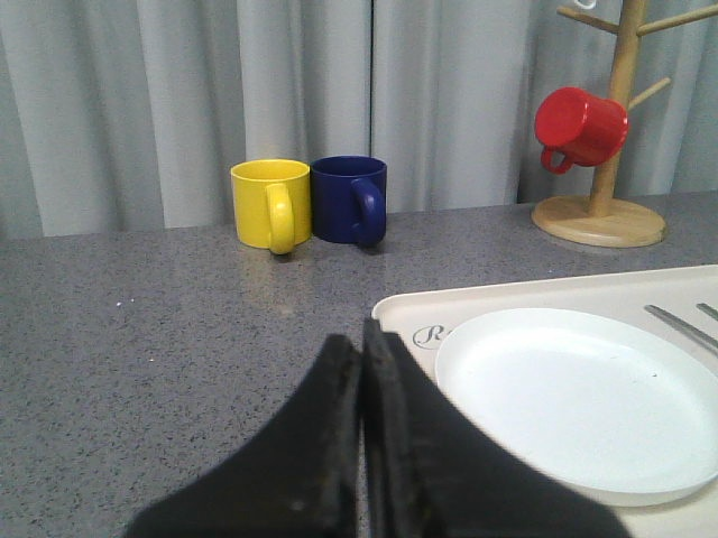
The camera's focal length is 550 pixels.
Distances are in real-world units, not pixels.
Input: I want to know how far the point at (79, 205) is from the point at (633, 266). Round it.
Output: approximately 62 centimetres
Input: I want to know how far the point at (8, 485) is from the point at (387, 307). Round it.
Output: approximately 29 centimetres
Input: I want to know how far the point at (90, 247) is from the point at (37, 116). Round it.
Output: approximately 15 centimetres
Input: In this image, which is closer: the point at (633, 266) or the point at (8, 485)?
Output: the point at (8, 485)
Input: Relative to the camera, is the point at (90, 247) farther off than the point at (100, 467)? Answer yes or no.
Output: yes
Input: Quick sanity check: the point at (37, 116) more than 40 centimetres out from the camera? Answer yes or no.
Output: yes
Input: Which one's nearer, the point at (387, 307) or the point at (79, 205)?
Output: the point at (387, 307)
